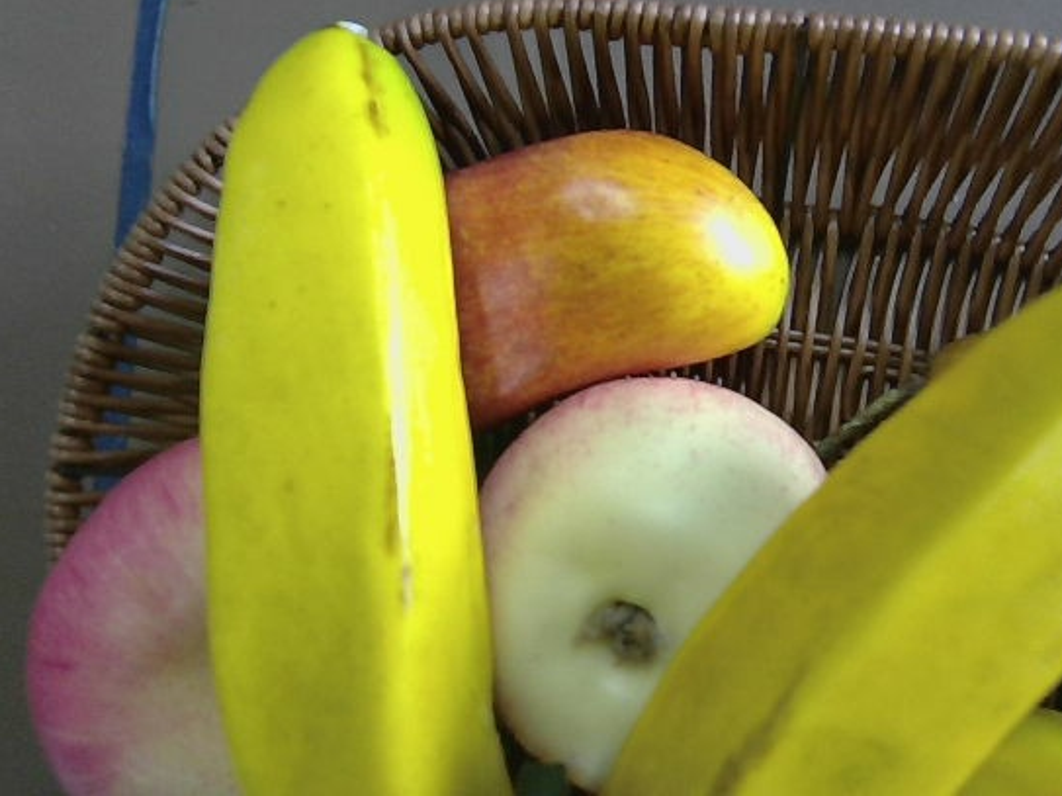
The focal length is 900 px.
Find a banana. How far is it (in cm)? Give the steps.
Position in the image: (351, 634)
Edge pixels: (201, 434), (463, 405)
Span in pixels = √((463 - 201)² + (434 - 405)²) = 264 px
Actual span ≈ 4.0 cm
Depth = focal length · actual span / span in pixels = 900 · 4.0 / 264 = 13.6 cm
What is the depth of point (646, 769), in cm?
12.5
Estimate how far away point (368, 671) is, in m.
0.130
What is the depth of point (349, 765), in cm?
12.9
